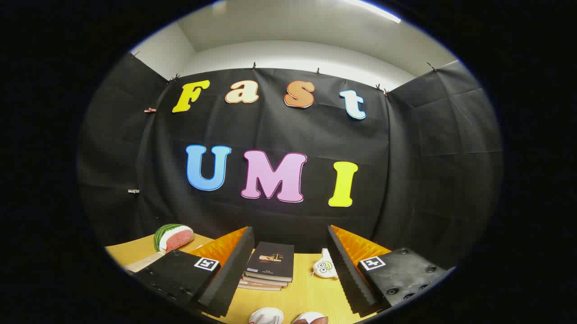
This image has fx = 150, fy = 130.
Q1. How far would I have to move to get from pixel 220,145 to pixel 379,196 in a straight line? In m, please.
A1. 1.075

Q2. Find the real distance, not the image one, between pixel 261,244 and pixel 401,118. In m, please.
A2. 1.286

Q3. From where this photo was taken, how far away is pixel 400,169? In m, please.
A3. 0.791

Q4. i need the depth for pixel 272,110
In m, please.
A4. 0.835

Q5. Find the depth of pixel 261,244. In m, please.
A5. 0.570

